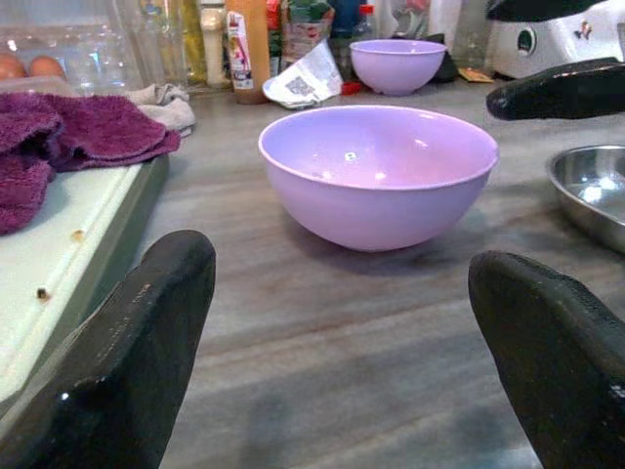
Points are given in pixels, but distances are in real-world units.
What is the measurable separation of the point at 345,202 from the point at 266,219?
0.10 metres

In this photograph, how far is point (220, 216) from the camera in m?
0.28

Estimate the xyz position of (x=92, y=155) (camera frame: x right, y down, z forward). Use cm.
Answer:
(-17.2, -5.9, 30.4)

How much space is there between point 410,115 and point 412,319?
158mm

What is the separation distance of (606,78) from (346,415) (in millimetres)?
183

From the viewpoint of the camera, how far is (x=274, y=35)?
0.55 meters

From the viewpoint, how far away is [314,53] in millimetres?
566

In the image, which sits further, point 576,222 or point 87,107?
point 87,107

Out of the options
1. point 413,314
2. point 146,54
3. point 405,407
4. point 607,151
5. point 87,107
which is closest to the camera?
point 405,407

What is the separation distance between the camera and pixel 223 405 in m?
0.16

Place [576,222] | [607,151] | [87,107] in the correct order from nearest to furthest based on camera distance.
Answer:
[576,222]
[607,151]
[87,107]

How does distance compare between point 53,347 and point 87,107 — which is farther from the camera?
point 87,107

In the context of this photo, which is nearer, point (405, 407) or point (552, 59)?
point (405, 407)

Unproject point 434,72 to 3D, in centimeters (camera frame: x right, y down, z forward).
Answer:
(17.4, -23.2, 57.1)

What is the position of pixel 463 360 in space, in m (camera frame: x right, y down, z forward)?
(0.066, 0.057, 0.174)

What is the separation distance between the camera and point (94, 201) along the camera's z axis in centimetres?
26.1

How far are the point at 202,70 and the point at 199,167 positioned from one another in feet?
1.06

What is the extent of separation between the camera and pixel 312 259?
0.24m

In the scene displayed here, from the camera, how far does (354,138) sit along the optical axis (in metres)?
0.30

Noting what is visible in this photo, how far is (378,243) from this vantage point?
0.699 feet

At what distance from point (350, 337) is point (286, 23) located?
49.4 cm

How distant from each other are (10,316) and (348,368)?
0.15 m

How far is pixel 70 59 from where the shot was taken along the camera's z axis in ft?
1.77
